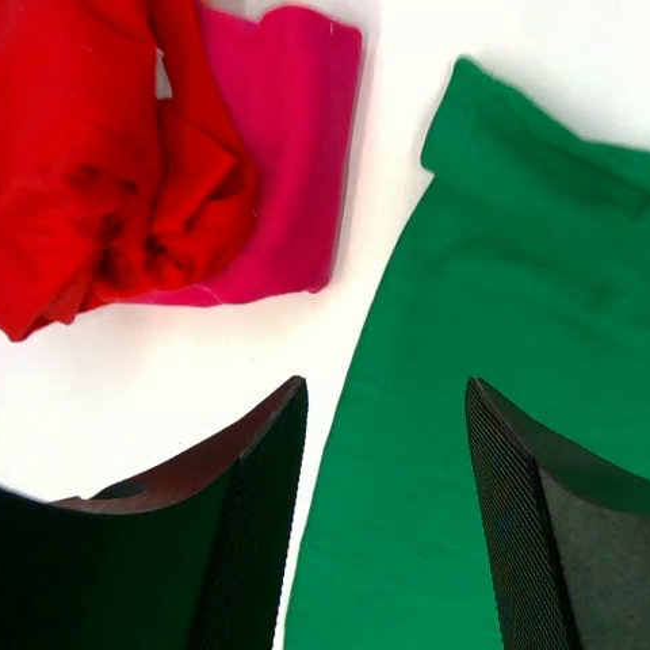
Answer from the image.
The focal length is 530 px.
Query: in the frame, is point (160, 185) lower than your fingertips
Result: No
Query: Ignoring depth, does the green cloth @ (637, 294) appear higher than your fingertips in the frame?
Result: Yes
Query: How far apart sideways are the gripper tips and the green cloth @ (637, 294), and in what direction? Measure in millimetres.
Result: Right: 130 mm
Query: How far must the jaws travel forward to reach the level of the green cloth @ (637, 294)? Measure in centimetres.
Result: 10.8 cm
